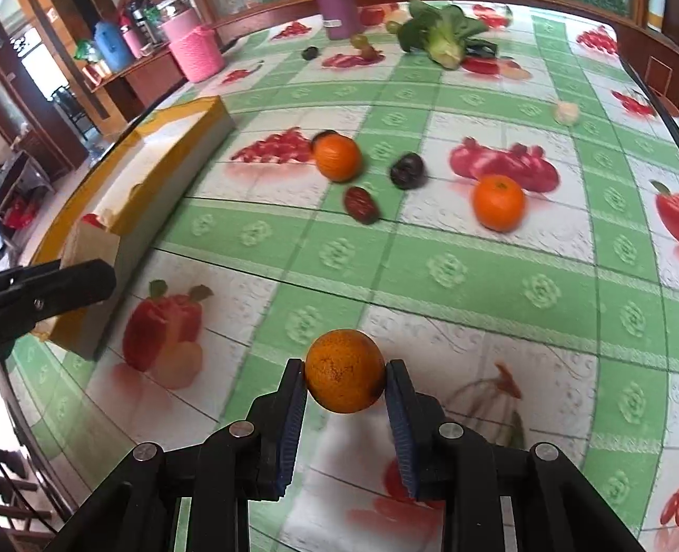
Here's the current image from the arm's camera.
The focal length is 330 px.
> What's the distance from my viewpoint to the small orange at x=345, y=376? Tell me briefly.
Approximately 0.103 m.
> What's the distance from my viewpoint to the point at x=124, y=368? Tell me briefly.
Approximately 0.192 m.
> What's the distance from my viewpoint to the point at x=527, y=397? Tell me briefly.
Approximately 0.130 m.
